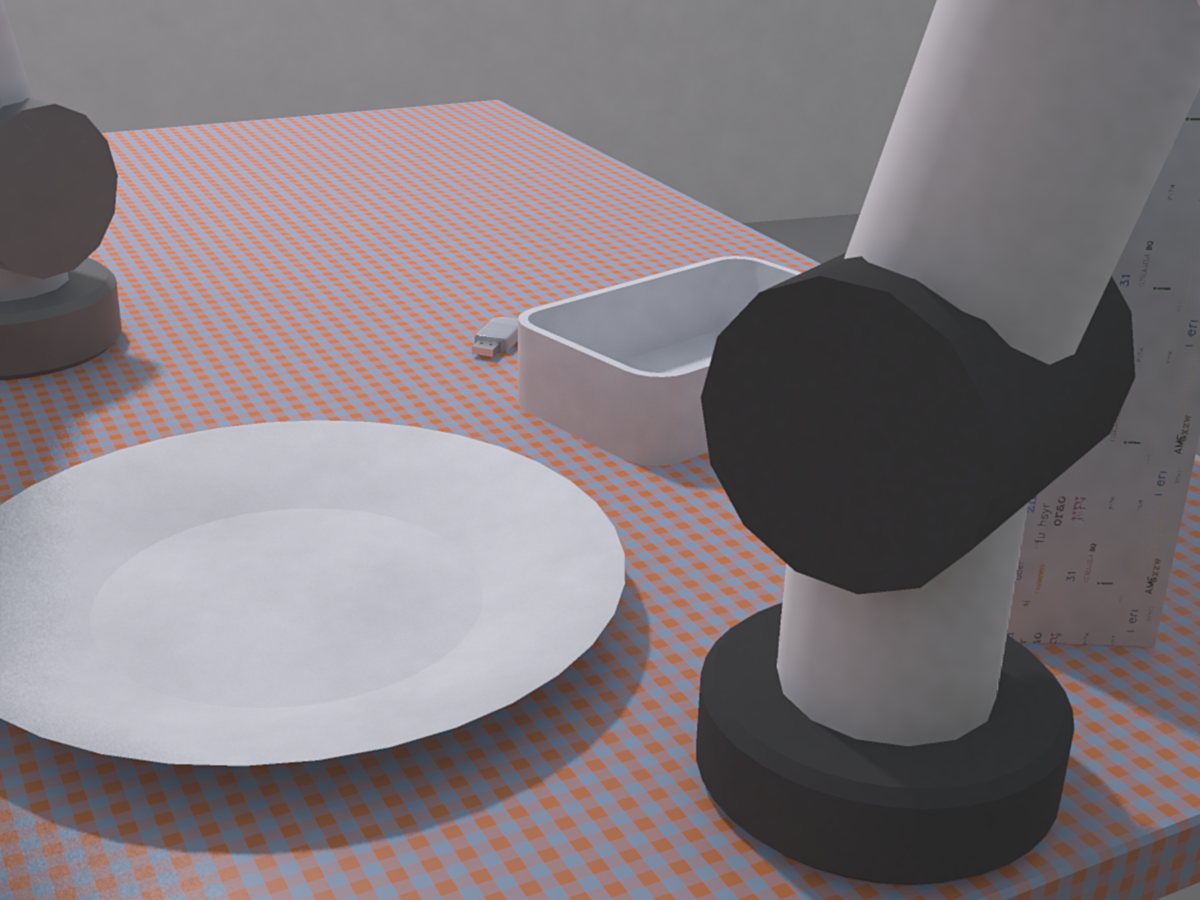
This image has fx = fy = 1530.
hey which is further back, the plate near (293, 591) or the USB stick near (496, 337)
USB stick
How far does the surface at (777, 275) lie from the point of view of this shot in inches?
32.6
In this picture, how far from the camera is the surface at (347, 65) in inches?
110.6
